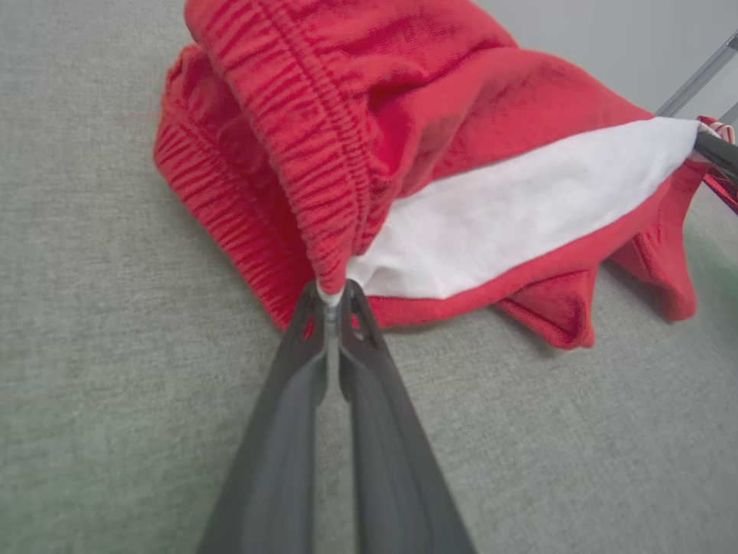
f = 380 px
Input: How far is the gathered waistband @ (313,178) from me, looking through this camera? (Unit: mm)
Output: ~82 mm
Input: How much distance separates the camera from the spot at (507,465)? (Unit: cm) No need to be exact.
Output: ~12 cm
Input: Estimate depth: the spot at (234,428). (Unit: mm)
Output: ~94 mm
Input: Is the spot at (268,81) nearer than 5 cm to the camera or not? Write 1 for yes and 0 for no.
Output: 0
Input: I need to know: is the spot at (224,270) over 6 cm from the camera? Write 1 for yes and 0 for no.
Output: 1
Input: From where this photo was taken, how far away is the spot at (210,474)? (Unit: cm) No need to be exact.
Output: ~9 cm
